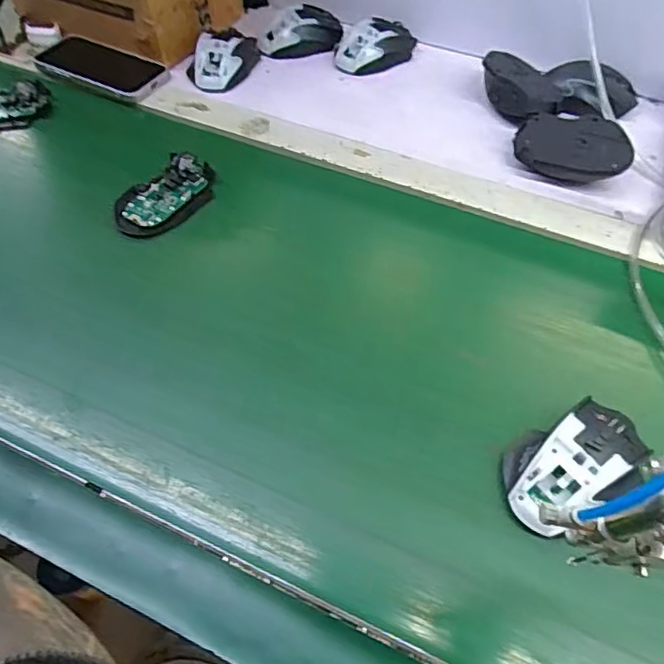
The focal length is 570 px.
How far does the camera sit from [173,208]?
1.901 feet

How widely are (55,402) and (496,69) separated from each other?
586 mm

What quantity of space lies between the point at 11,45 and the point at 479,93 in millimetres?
604

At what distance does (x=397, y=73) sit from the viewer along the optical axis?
2.439 feet

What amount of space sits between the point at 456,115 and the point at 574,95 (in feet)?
0.47

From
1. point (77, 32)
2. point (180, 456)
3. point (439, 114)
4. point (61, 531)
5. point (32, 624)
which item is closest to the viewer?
point (32, 624)

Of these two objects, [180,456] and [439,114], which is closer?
[180,456]

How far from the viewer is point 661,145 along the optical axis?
663 mm

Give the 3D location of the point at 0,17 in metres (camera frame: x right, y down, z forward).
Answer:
(-0.417, -0.395, 0.715)

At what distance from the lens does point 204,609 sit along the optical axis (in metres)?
0.35

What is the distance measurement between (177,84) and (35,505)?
1.748 ft

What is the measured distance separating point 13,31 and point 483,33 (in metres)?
0.65

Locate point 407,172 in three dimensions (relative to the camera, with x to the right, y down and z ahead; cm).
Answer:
(8.3, -17.5, 62.3)

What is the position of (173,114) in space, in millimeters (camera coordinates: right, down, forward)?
(-188, -258, 676)

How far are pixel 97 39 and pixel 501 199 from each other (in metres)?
0.57

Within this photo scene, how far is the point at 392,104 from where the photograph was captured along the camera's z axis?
0.70m

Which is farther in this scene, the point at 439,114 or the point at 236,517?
the point at 439,114

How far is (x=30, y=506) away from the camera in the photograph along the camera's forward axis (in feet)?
1.30

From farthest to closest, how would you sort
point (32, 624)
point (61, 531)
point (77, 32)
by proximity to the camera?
point (77, 32), point (61, 531), point (32, 624)

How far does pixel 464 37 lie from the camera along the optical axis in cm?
84.9

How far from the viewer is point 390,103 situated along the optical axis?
0.71 m

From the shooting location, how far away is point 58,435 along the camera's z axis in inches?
17.15

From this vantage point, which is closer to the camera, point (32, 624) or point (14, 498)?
point (32, 624)
